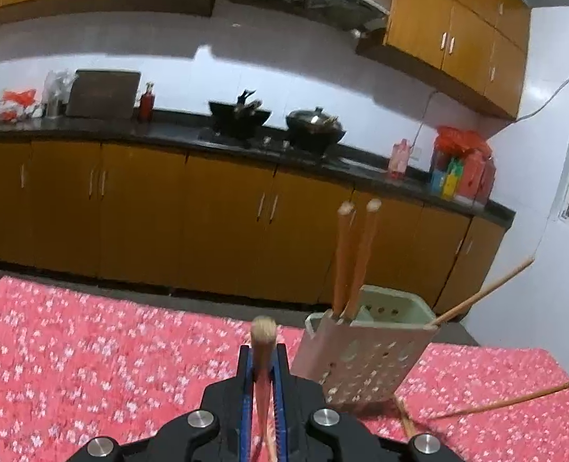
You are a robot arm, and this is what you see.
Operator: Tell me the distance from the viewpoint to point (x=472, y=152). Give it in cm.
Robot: 181.0cm
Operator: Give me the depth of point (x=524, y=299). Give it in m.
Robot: 1.539m
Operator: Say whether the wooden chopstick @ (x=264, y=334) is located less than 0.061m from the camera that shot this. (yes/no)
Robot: no
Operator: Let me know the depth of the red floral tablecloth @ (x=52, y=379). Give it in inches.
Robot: 10.0in
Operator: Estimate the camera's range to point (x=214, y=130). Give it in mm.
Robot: 1619mm
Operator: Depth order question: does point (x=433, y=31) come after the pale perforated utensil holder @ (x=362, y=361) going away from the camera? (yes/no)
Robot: yes
